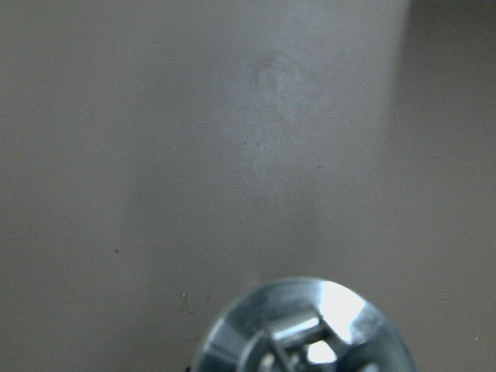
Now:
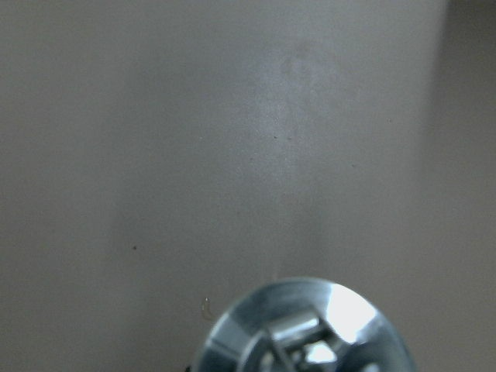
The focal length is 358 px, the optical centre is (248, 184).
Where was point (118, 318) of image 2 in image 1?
[104, 316]
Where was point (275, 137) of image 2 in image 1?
[244, 143]
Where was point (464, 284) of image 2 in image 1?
[426, 271]
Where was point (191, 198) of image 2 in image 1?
[168, 203]
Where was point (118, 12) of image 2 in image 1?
[94, 35]
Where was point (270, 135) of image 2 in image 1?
[239, 141]
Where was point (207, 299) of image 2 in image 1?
[184, 295]
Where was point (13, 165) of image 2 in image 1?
[4, 182]
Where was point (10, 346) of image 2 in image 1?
[8, 344]
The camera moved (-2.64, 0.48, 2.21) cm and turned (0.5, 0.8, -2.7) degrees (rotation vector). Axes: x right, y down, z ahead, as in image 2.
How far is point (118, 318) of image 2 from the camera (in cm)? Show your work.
In image 1: (104, 316)
Lens distortion: small
Without the rotation = (104, 316) rotated by (-0.5, -0.8, 2.7) degrees = (91, 313)
Parallax in x = 91 − 118 = -27 px
Pixels from centre = 91 − 248 = -157 px
Depth = (focal length × move right − pixels from centre × move ahead) ÷ parallax = (358 × (-2.64) − (-157) × 2.21) ÷ (-27) = (-945.12 − (-346.97)) ÷ (-27) = -598.15 ÷ (-27) = 22.2 cm
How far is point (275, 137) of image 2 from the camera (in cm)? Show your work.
In image 1: (244, 143)
Lens distortion: small
Without the rotation = (244, 143) rotated by (-0.5, -0.8, 2.7) degrees = (241, 146)
Parallax in x = 241 − 275 = -34 px
Pixels from centre = 241 − 248 = -7 px
Depth = (focal length × move right − pixels from centre × move ahead) ÷ parallax = (358 × (-2.64) − (-7) × 2.21) ÷ (-34) = (-945.12 − (-15.47)) ÷ (-34) = -929.65 ÷ (-34) = 27.3 cm
